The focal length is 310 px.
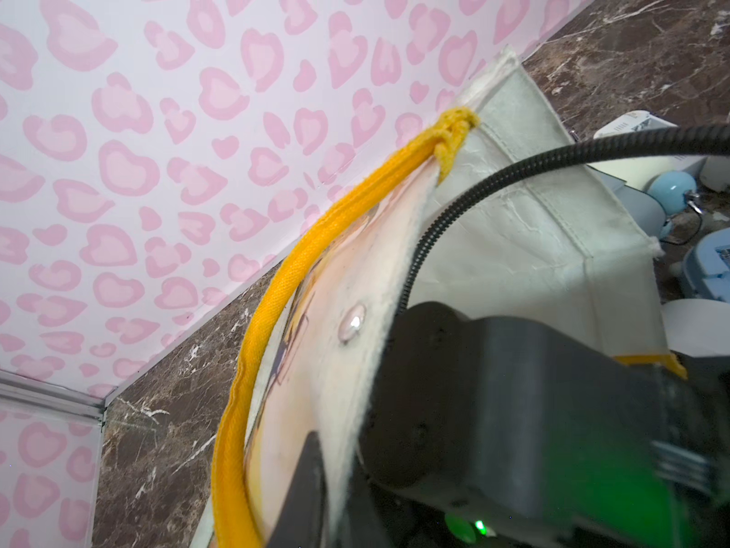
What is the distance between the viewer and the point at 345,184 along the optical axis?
22.00 inches

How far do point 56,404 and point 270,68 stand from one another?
656 mm

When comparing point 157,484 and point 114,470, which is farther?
point 114,470

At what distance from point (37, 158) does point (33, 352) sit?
32.4 cm

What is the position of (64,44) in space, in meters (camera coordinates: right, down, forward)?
(-0.326, -0.235, 0.293)

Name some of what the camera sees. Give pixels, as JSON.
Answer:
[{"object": "yellow strap", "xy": [279, 304]}]

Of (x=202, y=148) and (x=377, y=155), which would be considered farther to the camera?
(x=377, y=155)

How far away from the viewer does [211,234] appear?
0.49 m

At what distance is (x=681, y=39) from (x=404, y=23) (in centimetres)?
34.5

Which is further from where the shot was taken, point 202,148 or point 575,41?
point 575,41

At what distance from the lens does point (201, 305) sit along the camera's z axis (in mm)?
555

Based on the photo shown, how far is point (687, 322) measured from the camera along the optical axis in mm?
228

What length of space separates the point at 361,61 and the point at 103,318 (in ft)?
1.88

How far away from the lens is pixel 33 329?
0.43 meters

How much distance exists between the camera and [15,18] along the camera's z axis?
267 mm

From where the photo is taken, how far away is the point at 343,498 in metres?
0.07

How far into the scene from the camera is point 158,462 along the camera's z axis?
418 mm

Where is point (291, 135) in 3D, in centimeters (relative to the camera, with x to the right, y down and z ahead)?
(-11.6, -20.0, 46.3)
